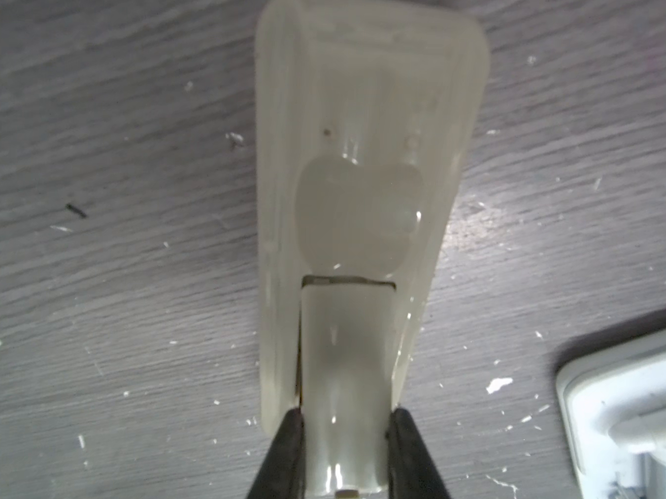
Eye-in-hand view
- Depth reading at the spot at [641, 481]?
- Approx. 14.6 centimetres.
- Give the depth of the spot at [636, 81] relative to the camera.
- Approx. 8.1 centimetres.
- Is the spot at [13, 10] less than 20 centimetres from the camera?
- Yes.
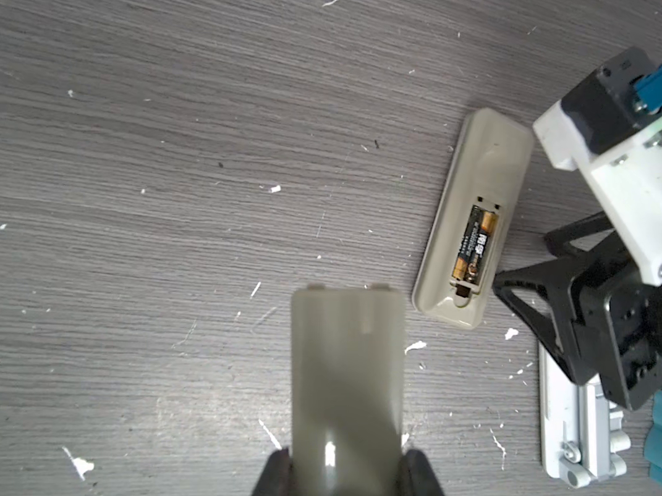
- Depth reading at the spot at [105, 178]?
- Approx. 22.9 centimetres.
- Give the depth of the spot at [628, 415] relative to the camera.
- Approx. 33.1 centimetres.
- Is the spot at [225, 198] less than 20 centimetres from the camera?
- No.
